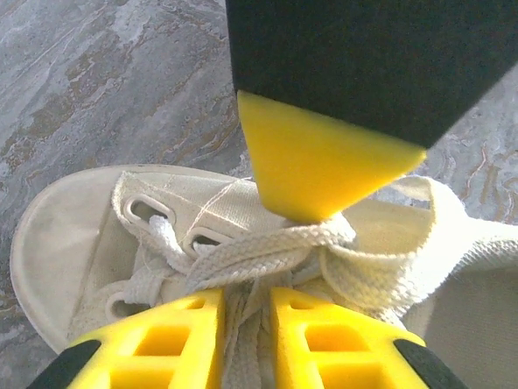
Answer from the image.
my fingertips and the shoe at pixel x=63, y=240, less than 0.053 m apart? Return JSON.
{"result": false}

